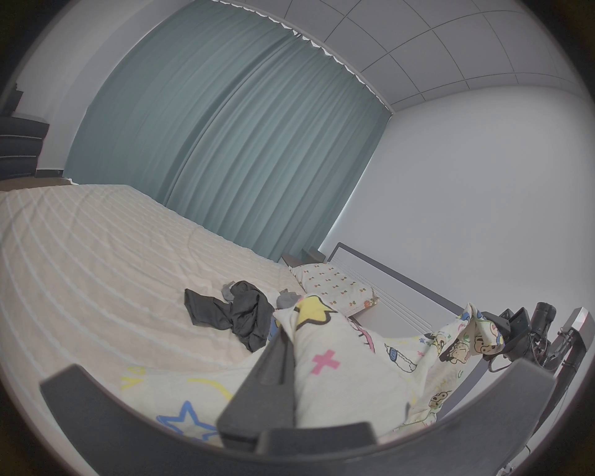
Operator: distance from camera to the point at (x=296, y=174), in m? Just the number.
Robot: 1.599
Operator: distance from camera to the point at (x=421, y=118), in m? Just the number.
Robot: 1.238
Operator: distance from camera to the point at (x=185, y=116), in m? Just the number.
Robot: 1.091
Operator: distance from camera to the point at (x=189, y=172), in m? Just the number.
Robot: 1.254
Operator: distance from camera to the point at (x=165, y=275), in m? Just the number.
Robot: 0.469
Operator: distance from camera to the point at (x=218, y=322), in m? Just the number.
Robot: 0.434
